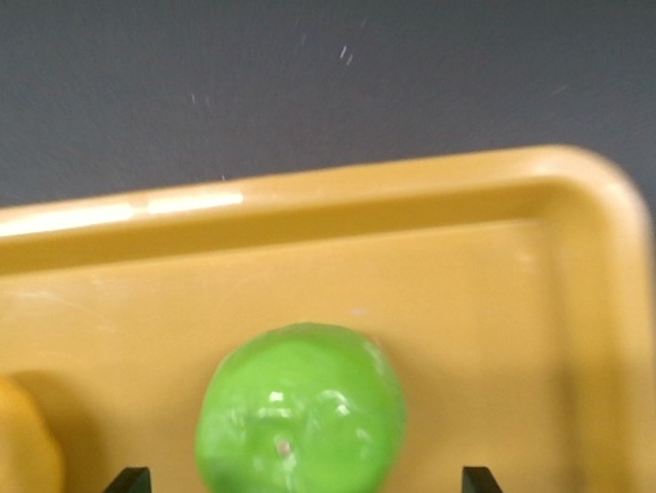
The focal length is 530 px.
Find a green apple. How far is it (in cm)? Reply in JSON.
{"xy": [302, 428], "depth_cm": 17.1}
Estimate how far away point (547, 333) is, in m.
0.236
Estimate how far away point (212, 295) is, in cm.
24.0
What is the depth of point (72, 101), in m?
0.243
